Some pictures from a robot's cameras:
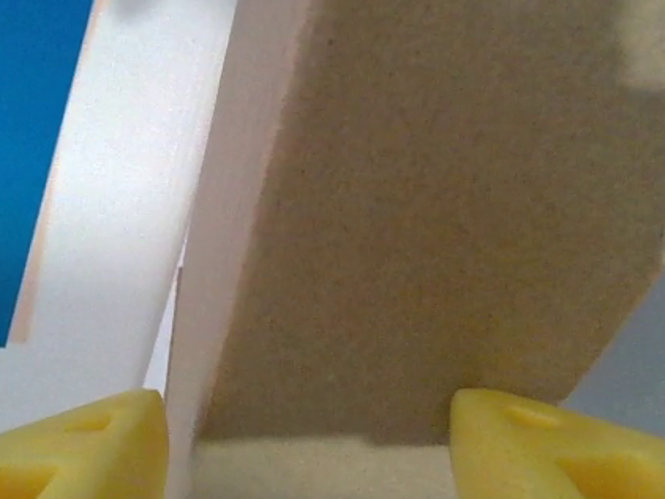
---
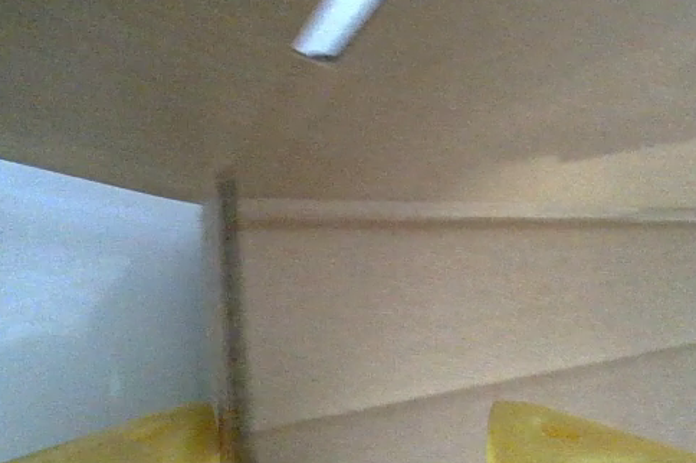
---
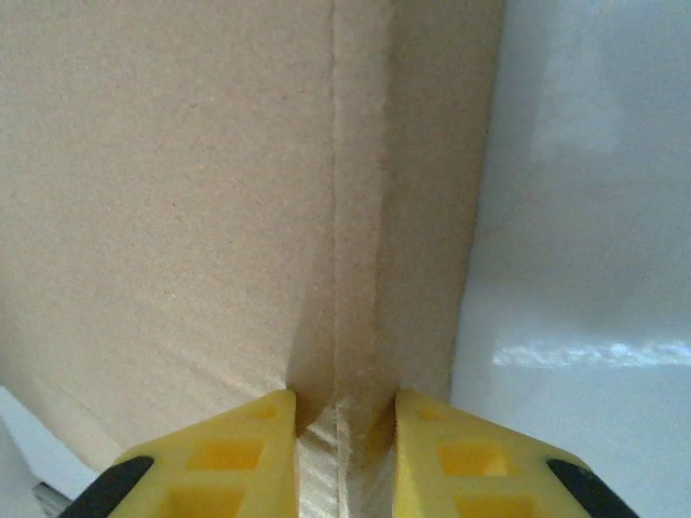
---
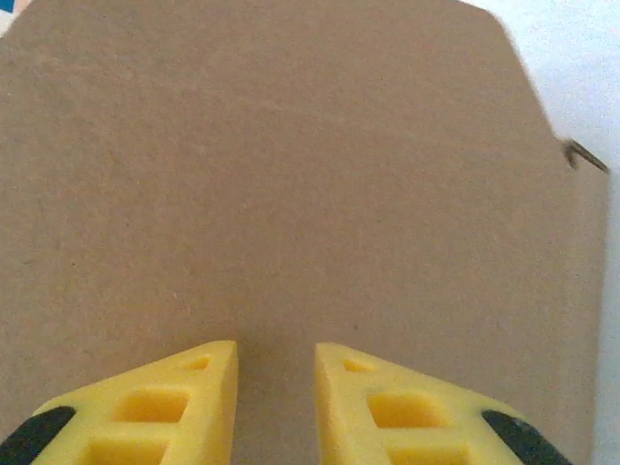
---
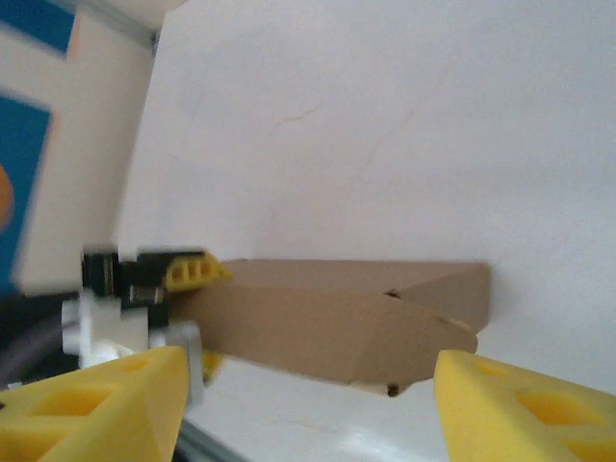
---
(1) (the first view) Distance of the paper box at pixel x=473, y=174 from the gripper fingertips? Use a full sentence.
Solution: The paper box at pixel x=473, y=174 is located 4.6cm from the end effector's fingertips.
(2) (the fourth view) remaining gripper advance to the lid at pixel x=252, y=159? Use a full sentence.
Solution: The forward distance from the fingertips along the approach axis to the lid at pixel x=252, y=159 is 2.9cm.
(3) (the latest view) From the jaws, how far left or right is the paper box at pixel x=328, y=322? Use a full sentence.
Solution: In the left-right direction, the paper box at pixel x=328, y=322 is displaced from the claw by 0.8cm right.
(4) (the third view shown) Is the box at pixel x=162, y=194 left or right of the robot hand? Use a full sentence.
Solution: To line up with the box at pixel x=162, y=194, the gripper must shift left.
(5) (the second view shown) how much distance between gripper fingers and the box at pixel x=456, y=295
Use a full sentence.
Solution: The gap between the jaw tips and the box at pixel x=456, y=295 is about 8.1cm.
